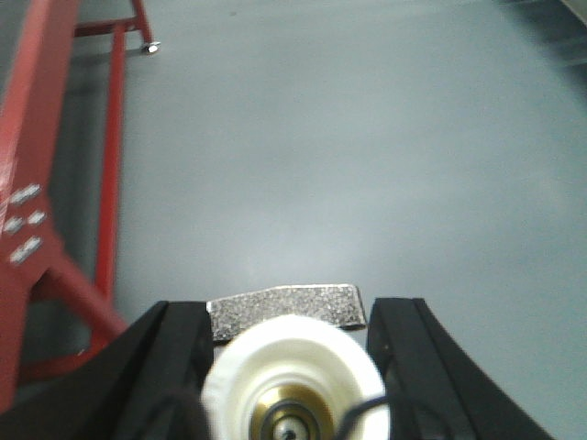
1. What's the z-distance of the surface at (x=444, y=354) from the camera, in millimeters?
141mm
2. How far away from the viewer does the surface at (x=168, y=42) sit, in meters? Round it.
1.96m
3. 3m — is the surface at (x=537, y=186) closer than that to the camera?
yes
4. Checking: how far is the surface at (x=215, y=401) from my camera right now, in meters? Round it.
0.17m
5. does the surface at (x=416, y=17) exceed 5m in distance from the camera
no
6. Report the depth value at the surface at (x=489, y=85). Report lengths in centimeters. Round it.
173cm
